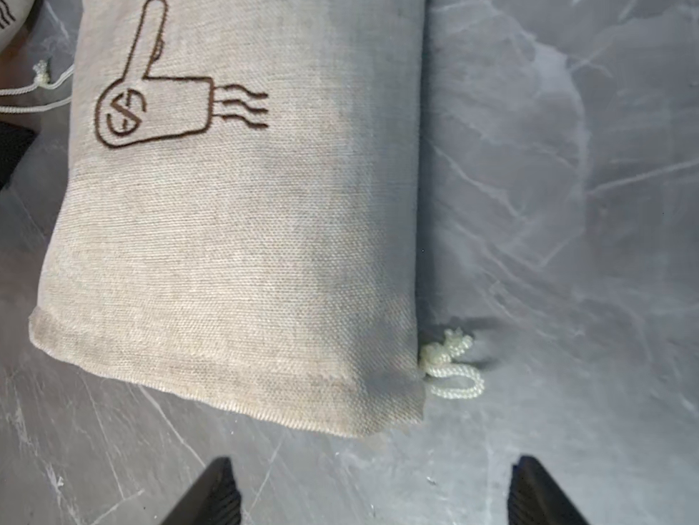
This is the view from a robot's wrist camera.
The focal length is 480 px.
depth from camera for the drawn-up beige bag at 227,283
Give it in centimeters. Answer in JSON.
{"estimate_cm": 16.0}
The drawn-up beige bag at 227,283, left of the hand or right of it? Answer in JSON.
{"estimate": "left"}
